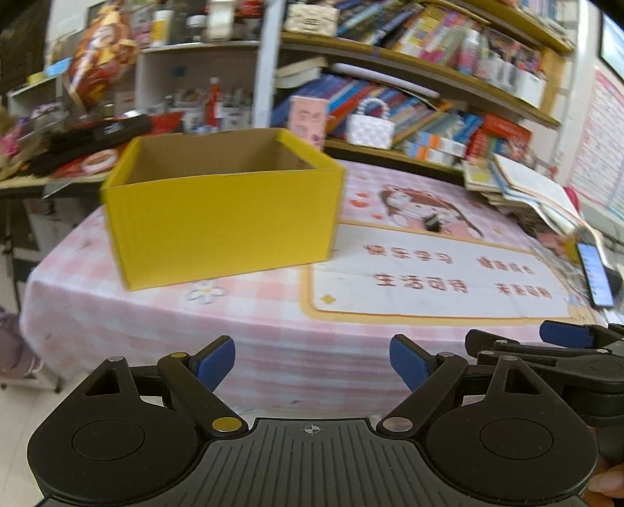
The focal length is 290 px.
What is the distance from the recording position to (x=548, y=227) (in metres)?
0.578

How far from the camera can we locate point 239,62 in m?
0.825

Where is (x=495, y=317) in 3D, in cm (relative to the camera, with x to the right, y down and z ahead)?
(23.5, 6.3, 32.1)

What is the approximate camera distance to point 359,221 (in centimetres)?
46.6

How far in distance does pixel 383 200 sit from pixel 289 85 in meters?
0.427

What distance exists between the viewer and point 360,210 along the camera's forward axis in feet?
1.642

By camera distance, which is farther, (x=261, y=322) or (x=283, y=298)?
(x=283, y=298)

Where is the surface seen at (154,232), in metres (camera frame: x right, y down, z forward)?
(-0.151, -0.034, 0.245)

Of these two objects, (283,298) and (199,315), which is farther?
(283,298)

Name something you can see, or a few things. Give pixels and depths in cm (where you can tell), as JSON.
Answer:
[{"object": "cluttered side table", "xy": [39, 184]}, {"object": "open yellow cardboard box", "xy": [222, 218], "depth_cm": 26.8}, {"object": "pink checked tablecloth", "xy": [156, 312], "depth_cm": 26.4}]

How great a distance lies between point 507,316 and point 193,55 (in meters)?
1.199

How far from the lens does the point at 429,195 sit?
0.644 meters

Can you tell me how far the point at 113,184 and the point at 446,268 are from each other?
16.87 inches

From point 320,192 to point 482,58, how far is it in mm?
772

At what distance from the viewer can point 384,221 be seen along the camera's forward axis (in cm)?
48.3

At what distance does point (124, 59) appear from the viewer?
0.554 meters

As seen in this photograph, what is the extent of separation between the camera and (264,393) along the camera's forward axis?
328mm

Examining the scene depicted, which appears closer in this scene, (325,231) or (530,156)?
(325,231)
